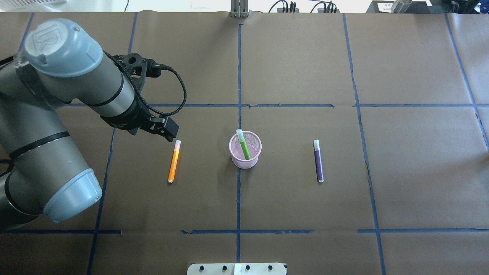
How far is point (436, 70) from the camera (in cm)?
94.8
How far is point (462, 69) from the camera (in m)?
0.956
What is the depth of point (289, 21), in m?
1.026
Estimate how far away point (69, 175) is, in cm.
36.2
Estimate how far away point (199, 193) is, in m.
0.793
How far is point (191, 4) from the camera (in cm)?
118.6
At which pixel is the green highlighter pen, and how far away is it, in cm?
(239, 133), 75.2 cm
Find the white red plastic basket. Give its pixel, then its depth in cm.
(5, 5), 114.1 cm
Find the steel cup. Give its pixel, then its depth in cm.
(399, 6), 107.2 cm
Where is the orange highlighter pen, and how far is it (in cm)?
(177, 145), 84.1 cm
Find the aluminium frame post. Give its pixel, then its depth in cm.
(239, 8), 99.2 cm
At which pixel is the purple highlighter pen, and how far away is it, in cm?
(319, 163), 81.8 cm
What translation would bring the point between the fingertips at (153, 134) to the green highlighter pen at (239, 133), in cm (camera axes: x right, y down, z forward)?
20.0, -0.6, 12.7
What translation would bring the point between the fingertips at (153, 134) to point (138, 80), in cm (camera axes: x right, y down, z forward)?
2.6, -9.6, -14.7
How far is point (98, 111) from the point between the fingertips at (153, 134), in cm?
19.7
